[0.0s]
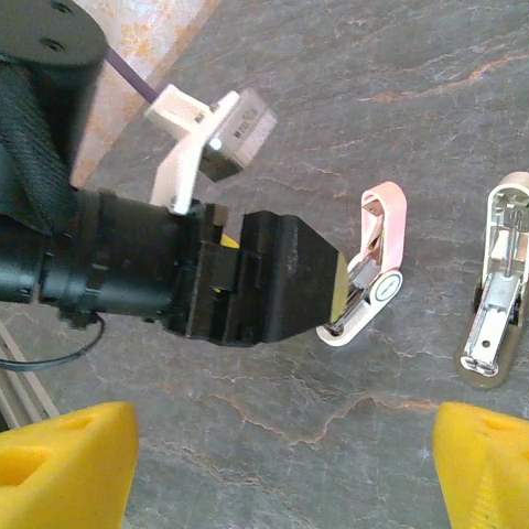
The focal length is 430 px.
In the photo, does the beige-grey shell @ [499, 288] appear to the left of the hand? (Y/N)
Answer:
N
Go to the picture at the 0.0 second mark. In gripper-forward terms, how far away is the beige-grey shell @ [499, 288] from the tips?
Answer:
about 13.2 cm
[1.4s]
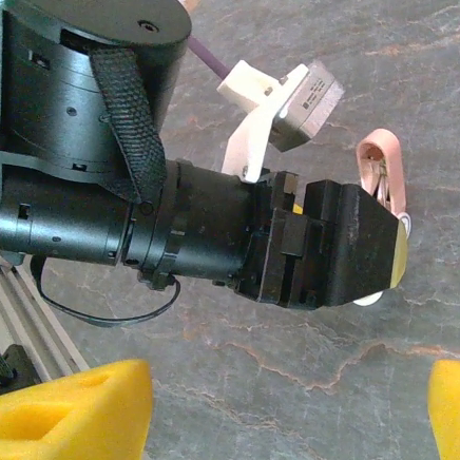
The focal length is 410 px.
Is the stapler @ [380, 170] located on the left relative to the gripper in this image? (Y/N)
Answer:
N
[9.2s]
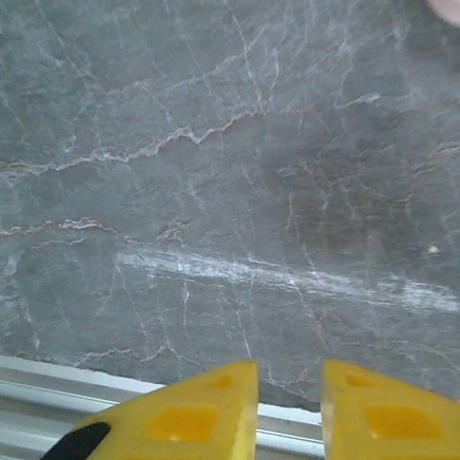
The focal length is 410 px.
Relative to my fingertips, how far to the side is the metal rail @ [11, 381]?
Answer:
left: 12.9 cm
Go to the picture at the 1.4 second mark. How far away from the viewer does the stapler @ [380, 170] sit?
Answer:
about 25.2 cm
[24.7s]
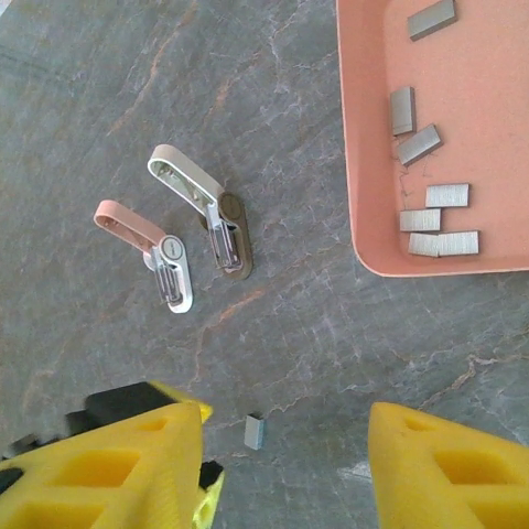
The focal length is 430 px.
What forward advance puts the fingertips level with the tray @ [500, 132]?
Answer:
about 15.8 cm
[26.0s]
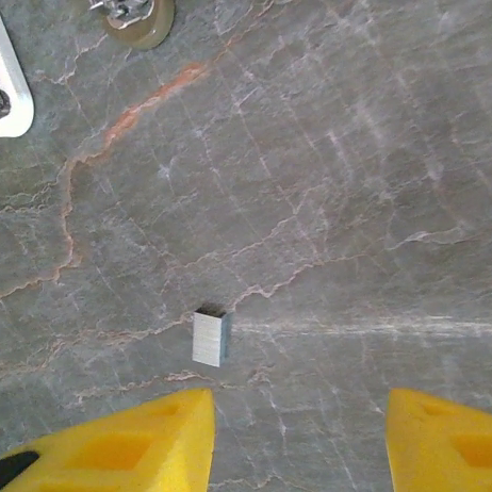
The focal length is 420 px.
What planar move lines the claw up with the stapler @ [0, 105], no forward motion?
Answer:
left: 12.1 cm, up: 5.3 cm
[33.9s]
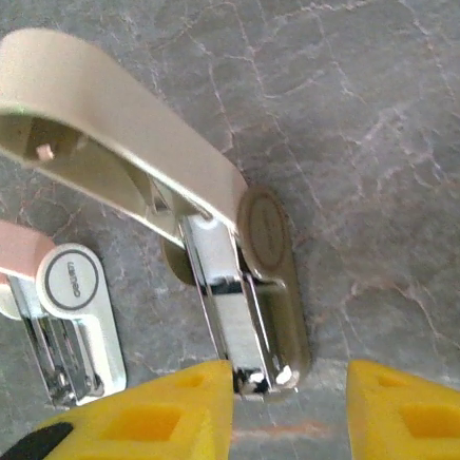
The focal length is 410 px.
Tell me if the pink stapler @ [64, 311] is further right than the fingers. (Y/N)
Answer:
N
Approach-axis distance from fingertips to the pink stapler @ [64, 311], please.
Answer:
about 4.2 cm
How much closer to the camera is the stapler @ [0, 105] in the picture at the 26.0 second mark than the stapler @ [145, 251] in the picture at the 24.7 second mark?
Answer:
21.0 cm
